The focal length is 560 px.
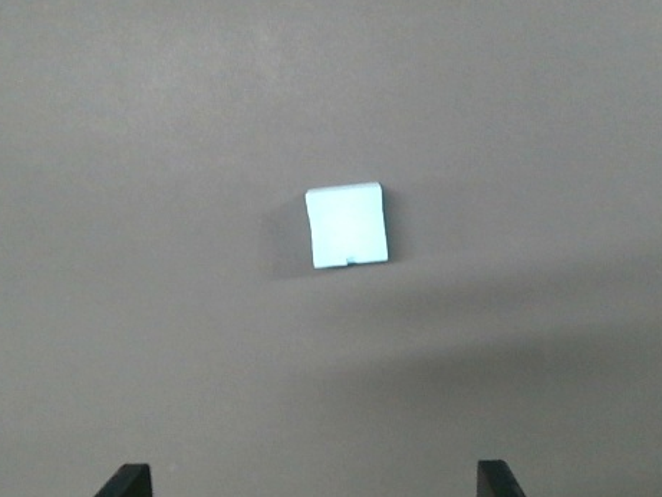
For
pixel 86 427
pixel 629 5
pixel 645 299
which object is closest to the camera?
pixel 629 5

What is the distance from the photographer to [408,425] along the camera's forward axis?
0.52 metres

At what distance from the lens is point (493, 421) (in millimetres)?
519

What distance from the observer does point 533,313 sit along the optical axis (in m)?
0.50

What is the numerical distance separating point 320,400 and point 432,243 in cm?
18.1

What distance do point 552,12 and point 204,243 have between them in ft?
1.17

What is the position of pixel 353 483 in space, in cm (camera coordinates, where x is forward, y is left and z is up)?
(53.1, -2.2, -23.1)

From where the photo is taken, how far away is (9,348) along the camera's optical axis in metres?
0.52

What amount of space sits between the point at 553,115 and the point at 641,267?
0.16 metres

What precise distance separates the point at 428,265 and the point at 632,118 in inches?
8.52

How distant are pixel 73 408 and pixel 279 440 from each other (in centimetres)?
19.8

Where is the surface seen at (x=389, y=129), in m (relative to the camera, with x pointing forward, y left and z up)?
(0.487, -0.051, 0.102)

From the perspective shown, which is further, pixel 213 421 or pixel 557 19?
pixel 213 421

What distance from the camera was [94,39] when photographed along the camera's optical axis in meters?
0.48

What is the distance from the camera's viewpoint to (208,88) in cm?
48.8

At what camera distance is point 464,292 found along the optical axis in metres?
0.50

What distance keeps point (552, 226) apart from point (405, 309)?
15.1 centimetres

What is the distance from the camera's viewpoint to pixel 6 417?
53.3cm

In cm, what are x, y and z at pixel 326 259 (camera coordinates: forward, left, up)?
(44.6, 0.3, -0.9)

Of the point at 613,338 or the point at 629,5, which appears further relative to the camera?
the point at 613,338

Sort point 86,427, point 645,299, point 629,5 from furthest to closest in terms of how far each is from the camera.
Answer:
point 86,427 → point 645,299 → point 629,5

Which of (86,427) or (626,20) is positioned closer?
(626,20)

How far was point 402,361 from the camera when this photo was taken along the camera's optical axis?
20.23 inches
